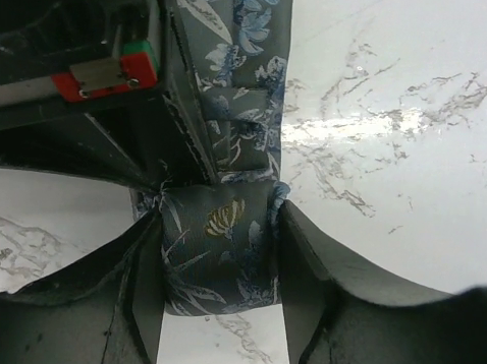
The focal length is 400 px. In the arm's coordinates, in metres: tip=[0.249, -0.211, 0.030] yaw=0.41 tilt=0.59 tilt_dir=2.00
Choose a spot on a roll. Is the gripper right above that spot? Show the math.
Roll: pixel (219, 254)
Going straight down, the gripper lands at: (222, 209)
Gap right in the image ~ -0.001 m
Gap up in the image ~ -0.006 m
Image right, in the arm's axes = (cos(yaw), sin(yaw)) = (cos(0.41), sin(0.41)) = (0.917, 0.399)
Image up, in the arm's axes = (-sin(yaw), cos(yaw)) = (-0.399, 0.917)
Move = gap right * image right + gap up * image up = -0.001 * (0.917, 0.399) + (-0.006) * (-0.399, 0.917) = (0.001, -0.006) m
Goal = tip + move = (0.249, -0.211) + (0.001, -0.006) = (0.250, -0.217) m
Length of the move = sqrt(0.001**2 + (-0.006)**2) = 0.006 m
Lined up (within 0.02 m)? 0.006 < 0.02, so yes
